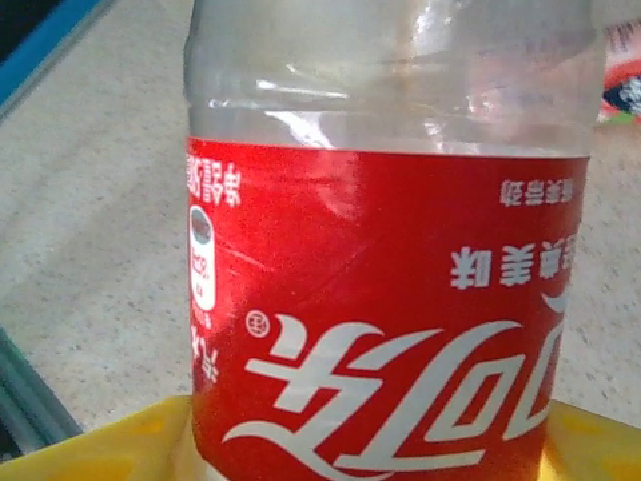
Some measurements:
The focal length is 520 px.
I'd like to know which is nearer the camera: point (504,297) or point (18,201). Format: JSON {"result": "point (504,297)"}
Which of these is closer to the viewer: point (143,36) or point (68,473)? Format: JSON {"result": "point (68,473)"}
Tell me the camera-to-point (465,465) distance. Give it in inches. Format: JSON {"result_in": 2.6}
